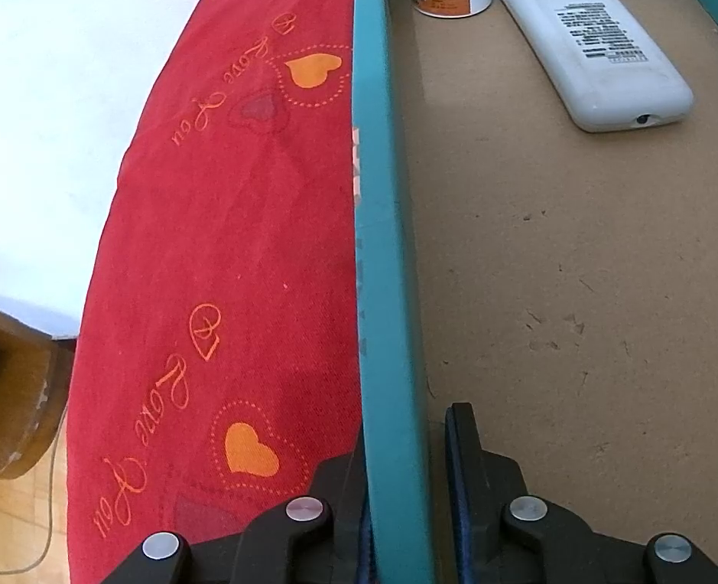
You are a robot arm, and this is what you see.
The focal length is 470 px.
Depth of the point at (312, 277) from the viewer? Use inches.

roughly 6.3 inches

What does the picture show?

A black gripper straddles the teal side of a box holding a white device and part of a can-like item, next to a red cloth with orange hearts and lettering.

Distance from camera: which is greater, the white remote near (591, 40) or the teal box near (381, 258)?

the white remote

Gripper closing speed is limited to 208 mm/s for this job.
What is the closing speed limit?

208 mm/s

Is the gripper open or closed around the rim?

The gripper's jaws are on either side of the rim, with a gap still visible on one side.

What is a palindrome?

A palindrome is a word or phrase that reads the same forwards and backwards.

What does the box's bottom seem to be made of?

Brown cardboard

